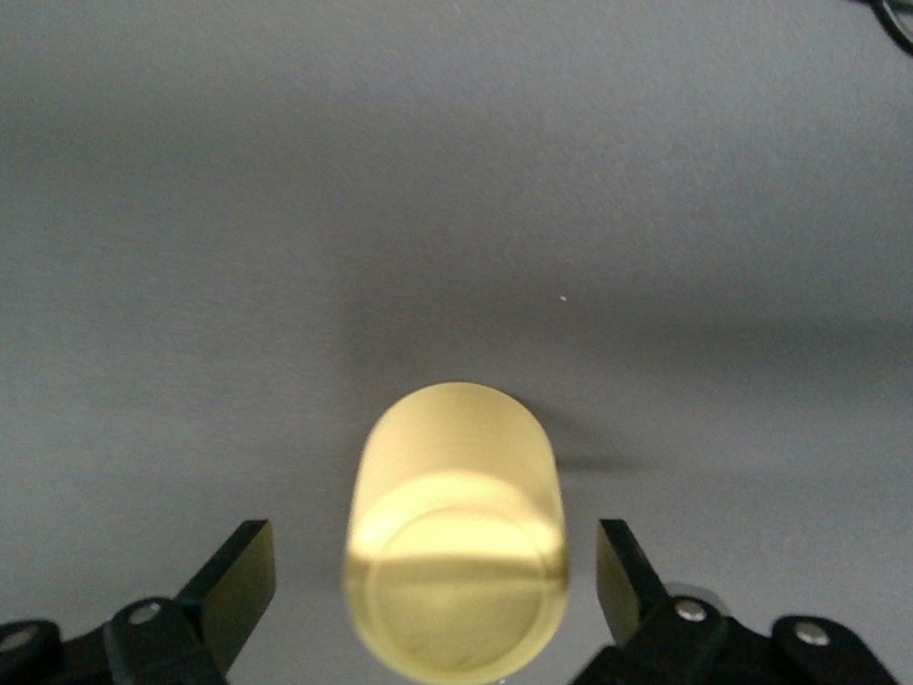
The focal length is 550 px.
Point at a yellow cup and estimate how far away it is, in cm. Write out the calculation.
Pixel: (454, 581)
Endpoints: (348, 533), (564, 533)
Size in pixels = 564 - 348 = 216 px
True size ≈ 5.6 cm
Distance = focal length * true size / size in pixels = 550 * 5.6 / 216 = 14.3 cm
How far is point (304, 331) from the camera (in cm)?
21.3
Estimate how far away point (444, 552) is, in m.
0.133
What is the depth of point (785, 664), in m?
0.092
